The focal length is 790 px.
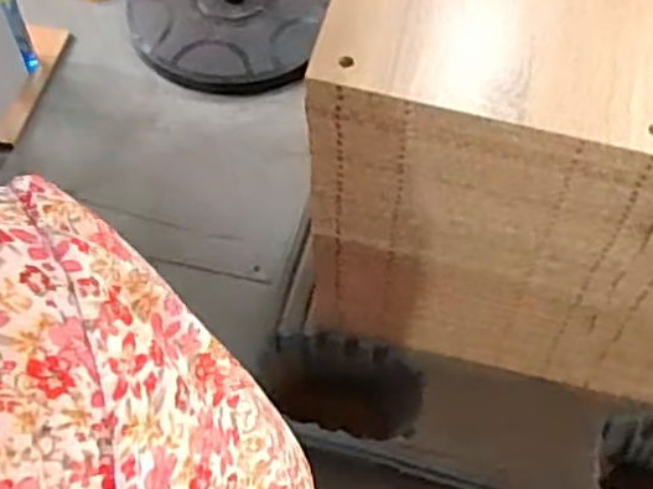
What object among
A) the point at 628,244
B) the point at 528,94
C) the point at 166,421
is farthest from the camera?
the point at 628,244

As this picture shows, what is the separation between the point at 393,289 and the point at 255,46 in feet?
2.394

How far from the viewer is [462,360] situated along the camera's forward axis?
3.615 ft

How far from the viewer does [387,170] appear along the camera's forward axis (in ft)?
2.607

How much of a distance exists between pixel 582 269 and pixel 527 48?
10.42 inches

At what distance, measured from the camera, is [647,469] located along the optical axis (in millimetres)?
1136

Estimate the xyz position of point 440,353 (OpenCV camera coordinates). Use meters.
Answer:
(0.159, 0.152, 1.099)

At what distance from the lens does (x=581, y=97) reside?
2.350ft

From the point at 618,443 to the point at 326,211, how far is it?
0.600 m

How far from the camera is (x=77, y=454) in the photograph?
0.172 m

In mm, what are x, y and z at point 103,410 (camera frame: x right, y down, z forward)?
(-49, 36, 176)

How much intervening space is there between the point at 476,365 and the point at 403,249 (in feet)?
0.912

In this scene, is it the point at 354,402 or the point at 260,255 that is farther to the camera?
the point at 260,255

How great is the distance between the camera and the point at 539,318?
3.205ft

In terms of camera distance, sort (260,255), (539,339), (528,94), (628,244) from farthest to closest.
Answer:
(260,255), (539,339), (628,244), (528,94)

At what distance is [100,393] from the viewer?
0.576 feet

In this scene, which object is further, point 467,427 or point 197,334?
point 467,427

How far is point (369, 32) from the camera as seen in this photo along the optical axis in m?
0.740

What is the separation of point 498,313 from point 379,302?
0.504 feet

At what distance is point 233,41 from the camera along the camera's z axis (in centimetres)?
153.9

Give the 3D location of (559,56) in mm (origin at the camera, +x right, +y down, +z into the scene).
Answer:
(219, -177, 738)

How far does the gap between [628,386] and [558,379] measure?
0.312 feet

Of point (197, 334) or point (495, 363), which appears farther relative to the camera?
point (495, 363)
